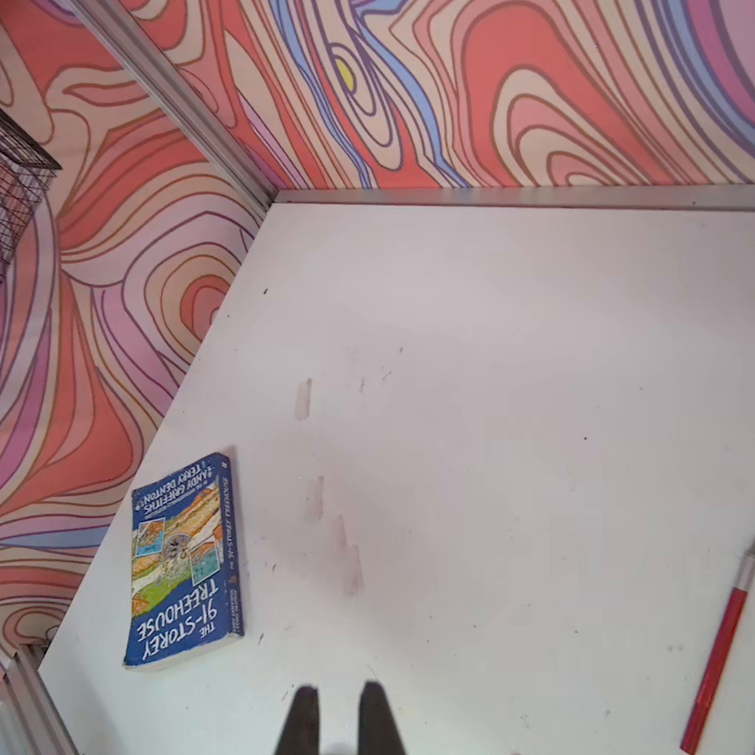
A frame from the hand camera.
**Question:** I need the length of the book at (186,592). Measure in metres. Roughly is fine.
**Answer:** around 0.20 metres

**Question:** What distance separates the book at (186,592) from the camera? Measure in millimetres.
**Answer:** That's 522 millimetres.

